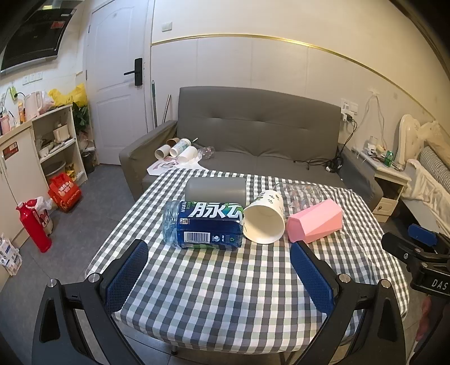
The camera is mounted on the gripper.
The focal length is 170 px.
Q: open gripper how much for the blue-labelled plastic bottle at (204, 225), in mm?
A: 62 millimetres
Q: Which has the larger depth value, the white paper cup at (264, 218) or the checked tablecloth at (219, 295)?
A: the white paper cup
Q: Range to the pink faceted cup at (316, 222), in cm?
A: 24.0 centimetres
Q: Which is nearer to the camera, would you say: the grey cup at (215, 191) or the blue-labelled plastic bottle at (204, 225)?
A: the blue-labelled plastic bottle
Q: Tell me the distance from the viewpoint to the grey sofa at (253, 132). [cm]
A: 108.0 centimetres
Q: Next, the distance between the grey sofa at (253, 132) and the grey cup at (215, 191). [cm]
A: 92.1 centimetres
